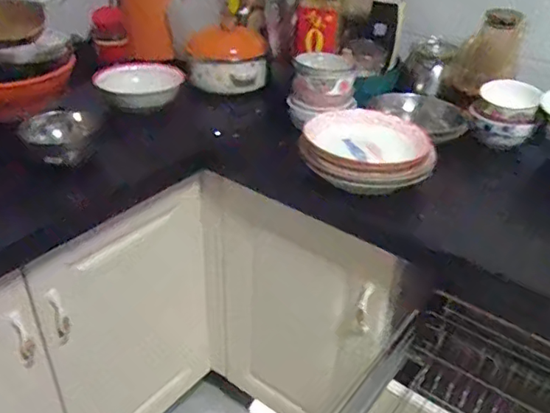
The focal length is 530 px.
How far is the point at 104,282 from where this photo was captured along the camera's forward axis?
0.94 metres

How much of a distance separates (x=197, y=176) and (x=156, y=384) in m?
0.52

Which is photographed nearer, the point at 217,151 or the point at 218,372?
the point at 217,151

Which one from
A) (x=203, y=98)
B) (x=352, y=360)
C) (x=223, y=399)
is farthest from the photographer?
(x=223, y=399)

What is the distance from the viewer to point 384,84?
3.515 feet

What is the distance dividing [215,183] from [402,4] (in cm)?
49.5

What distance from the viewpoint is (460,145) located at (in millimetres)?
974

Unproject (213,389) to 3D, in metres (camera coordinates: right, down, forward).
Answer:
(-0.163, 0.482, 1.393)

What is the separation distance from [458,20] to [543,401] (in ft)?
2.29

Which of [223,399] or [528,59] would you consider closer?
[528,59]

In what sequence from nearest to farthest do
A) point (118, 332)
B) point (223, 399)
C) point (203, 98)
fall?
1. point (118, 332)
2. point (203, 98)
3. point (223, 399)

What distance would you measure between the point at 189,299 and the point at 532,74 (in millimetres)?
840

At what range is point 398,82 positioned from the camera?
42.16 inches

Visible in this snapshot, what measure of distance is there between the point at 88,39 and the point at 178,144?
11.96 inches

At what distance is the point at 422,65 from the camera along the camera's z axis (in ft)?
3.46

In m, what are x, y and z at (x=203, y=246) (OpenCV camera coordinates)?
(-0.148, 0.084, 1.097)

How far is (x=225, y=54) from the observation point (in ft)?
3.65

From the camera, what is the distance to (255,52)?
112.7 centimetres

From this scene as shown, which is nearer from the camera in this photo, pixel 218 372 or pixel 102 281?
pixel 102 281

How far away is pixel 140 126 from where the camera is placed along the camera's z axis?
1.09 metres

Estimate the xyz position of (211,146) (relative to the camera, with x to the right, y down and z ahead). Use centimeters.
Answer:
(-13.8, -13.2, 115.6)

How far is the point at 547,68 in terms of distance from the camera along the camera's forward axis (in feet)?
3.38

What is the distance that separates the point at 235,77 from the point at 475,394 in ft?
2.50
